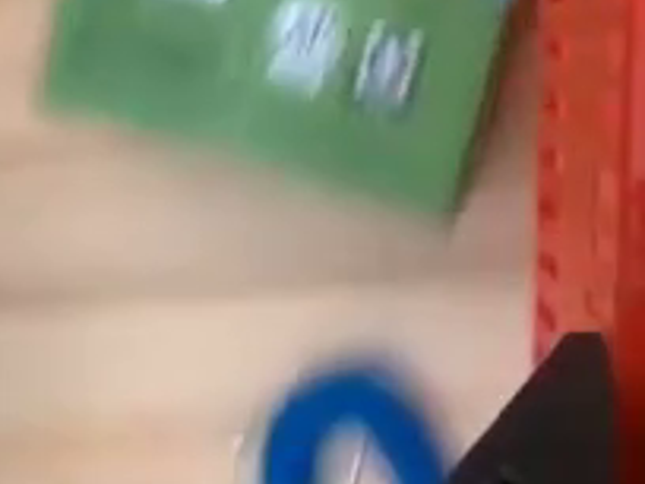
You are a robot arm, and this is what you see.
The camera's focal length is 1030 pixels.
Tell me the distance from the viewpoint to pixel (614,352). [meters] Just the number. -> 0.091
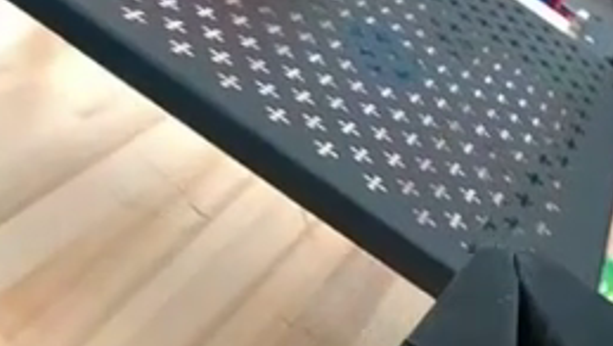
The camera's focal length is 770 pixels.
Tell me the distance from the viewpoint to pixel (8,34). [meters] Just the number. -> 0.416
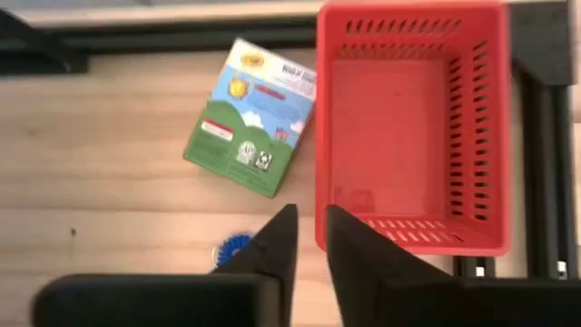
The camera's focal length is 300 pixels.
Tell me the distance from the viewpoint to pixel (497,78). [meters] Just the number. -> 0.164
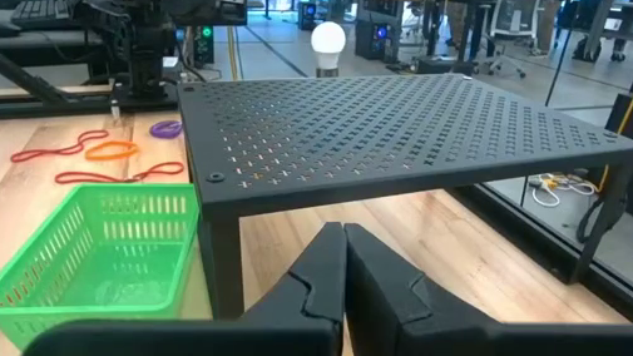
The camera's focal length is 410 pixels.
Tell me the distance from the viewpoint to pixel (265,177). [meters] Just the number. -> 0.220
